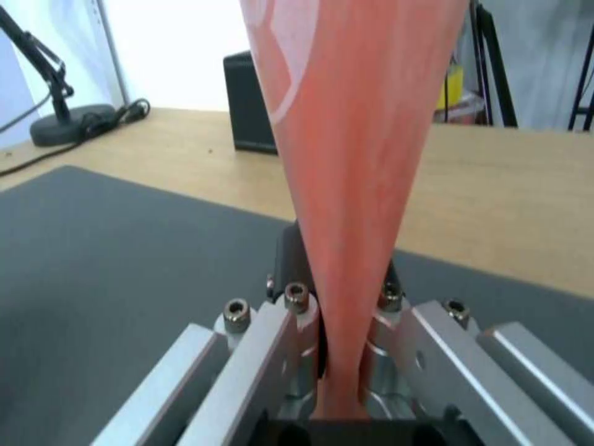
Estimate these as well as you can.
point [567, 344] distance from viewpoint: 0.161 m
measured depth of point [569, 198]: 0.255 m
point [238, 98] to point [569, 198] dist: 0.350 m
lens-to-point [495, 242] distance: 0.226 m
